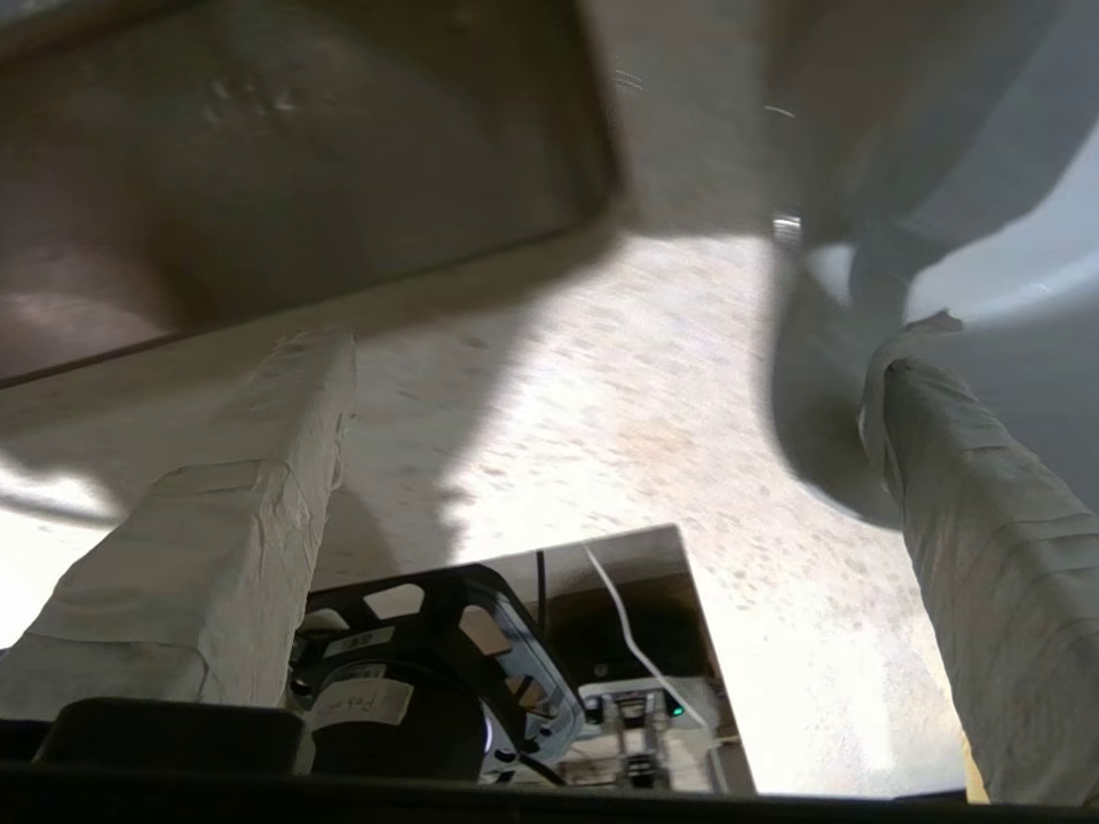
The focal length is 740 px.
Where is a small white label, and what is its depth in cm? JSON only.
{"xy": [362, 699], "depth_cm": 33.0}
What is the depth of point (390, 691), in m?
0.335
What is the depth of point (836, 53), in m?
0.121
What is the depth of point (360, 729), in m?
0.319
